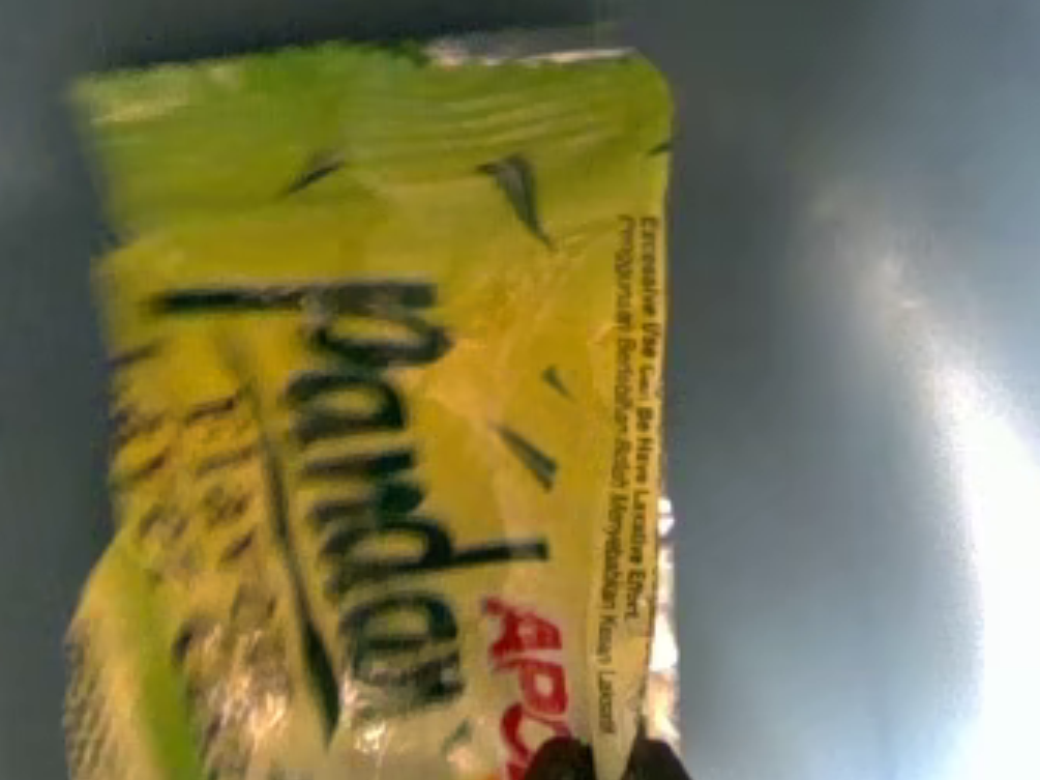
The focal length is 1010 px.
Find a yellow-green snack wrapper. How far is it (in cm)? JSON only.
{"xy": [370, 607], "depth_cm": 9.2}
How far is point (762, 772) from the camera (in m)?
0.112
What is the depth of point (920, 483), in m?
0.112
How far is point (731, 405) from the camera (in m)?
0.105
